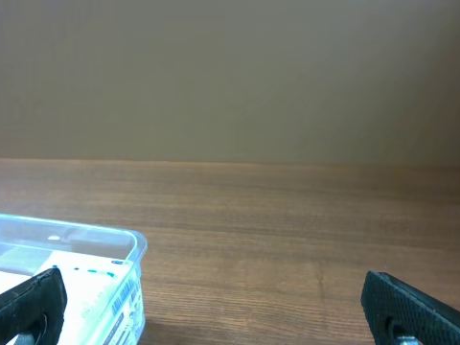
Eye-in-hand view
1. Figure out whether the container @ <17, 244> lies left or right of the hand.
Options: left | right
left
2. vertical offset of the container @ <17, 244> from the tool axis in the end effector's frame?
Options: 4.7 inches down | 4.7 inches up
4.7 inches down
